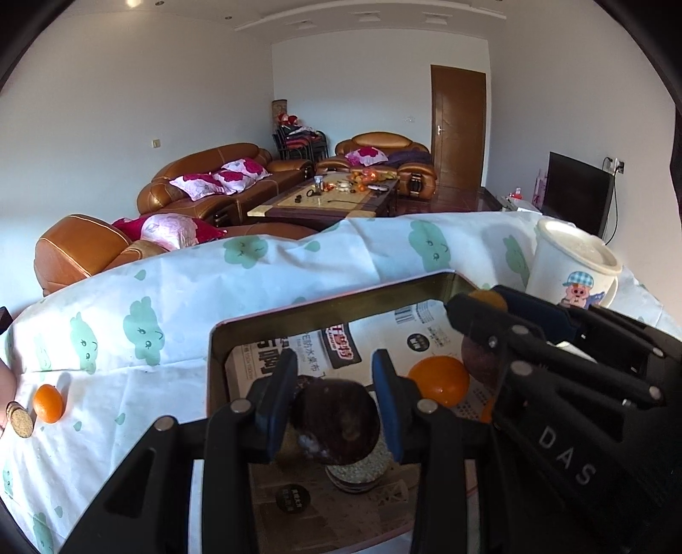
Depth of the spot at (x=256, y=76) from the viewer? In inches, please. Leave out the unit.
114.0
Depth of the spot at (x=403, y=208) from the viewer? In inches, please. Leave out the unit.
112.5
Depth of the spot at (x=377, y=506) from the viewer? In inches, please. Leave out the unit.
4.0
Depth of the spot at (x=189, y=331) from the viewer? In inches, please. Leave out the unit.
7.7
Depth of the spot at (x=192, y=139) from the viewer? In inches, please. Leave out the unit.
90.0
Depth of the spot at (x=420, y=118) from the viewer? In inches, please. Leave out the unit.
125.8
